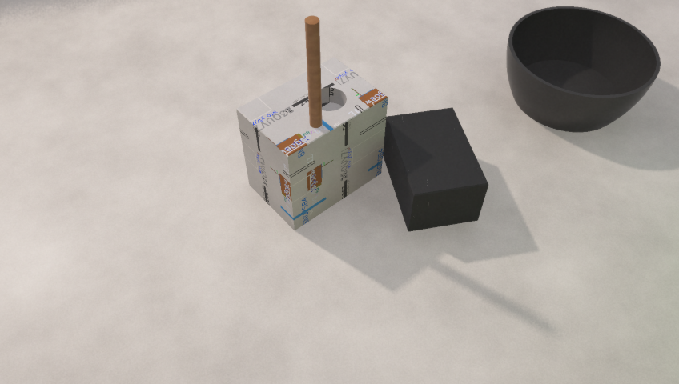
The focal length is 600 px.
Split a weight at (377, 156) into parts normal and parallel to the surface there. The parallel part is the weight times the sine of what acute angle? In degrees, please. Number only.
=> 90
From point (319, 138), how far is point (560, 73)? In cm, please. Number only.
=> 24.3
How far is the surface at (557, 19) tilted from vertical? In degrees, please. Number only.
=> 8
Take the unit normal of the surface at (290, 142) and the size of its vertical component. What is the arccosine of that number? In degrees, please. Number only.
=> 0
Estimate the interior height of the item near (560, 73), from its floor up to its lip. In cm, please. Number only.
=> 4.1
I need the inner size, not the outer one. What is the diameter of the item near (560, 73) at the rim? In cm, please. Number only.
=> 10.1
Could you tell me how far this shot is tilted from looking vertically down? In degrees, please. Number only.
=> 39
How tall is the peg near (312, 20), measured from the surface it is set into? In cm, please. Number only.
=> 7.0
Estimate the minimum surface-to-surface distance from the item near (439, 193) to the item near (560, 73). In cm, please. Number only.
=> 6.0
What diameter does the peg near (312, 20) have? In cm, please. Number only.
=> 0.7
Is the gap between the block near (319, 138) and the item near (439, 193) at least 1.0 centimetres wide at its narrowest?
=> no
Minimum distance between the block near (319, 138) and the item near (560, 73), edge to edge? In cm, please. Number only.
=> 11.4
